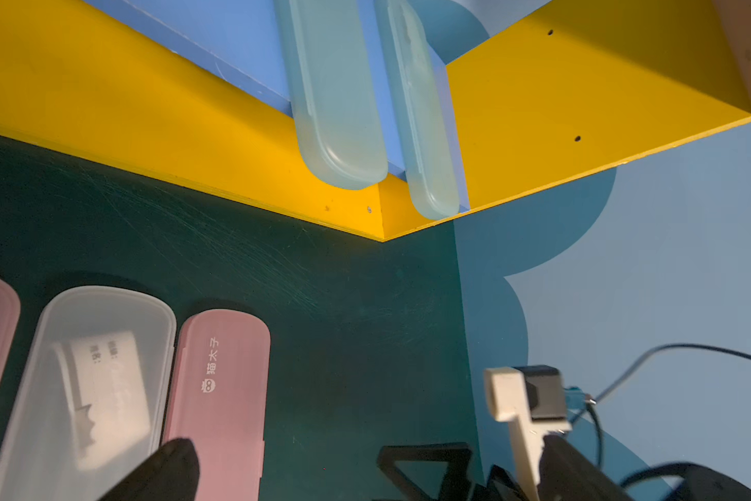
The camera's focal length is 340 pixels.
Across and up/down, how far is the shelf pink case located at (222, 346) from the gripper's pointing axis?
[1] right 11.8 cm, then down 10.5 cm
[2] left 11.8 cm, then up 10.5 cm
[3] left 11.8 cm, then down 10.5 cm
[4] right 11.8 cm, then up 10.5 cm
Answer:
[3] left 11.8 cm, then down 10.5 cm
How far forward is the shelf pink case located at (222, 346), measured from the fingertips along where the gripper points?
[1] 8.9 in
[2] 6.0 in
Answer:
[2] 6.0 in
